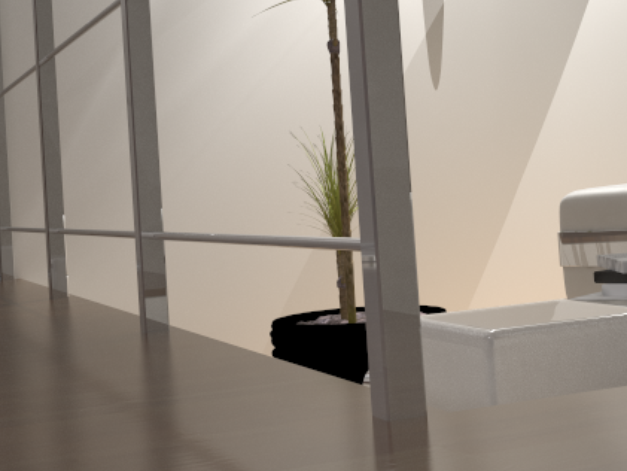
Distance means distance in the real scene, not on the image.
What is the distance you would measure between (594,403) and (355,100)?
0.26m

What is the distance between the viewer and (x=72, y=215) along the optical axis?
311 centimetres

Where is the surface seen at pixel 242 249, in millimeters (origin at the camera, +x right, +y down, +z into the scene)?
(-174, 32, 3243)

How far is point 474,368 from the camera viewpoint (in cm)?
114

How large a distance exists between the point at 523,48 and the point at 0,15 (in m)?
1.37

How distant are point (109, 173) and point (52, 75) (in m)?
0.84

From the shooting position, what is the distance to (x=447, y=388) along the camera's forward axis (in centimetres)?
120

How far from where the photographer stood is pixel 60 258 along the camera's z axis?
2316mm

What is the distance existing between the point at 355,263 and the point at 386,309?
2.46 metres

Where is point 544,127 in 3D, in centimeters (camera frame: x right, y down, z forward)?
(63, -30, 352)

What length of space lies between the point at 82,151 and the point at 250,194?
0.42 m

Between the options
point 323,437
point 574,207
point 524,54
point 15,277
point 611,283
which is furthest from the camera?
point 524,54

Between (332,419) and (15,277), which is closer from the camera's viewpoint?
(332,419)

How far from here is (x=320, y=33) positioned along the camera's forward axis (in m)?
3.30

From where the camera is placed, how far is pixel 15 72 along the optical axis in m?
3.06

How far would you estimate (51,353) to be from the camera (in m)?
1.45

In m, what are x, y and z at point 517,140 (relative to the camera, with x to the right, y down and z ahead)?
(0.55, -0.26, 3.49)

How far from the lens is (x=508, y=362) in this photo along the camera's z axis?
1.12 meters

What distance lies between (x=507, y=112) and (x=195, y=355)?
89.9 inches

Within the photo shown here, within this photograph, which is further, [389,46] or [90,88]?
[90,88]

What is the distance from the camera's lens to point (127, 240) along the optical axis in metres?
3.15

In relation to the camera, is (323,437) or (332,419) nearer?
(323,437)

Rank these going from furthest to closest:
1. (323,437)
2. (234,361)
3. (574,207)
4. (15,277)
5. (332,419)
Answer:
1. (15,277)
2. (574,207)
3. (234,361)
4. (332,419)
5. (323,437)
